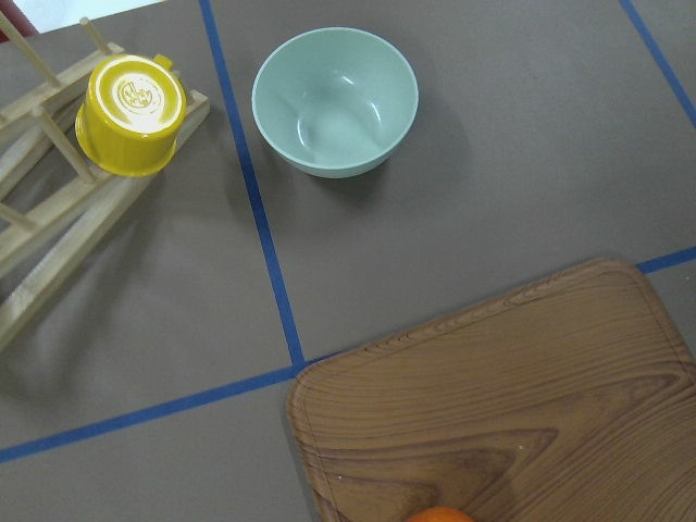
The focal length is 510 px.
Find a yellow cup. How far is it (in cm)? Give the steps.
Position in the image: (132, 113)
Endpoints: (114, 173), (146, 58)
Apparent span = sqrt((146 - 114)^2 + (173 - 58)^2) = 119 px
Actual span ≈ 7.0 cm
Depth = focal length * actual span / apparent span = 510 * 7.0 / 119 = 30.0 cm
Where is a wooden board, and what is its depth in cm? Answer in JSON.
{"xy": [539, 405], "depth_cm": 34.0}
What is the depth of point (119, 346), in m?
0.359
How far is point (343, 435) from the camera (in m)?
0.333
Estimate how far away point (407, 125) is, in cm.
35.6
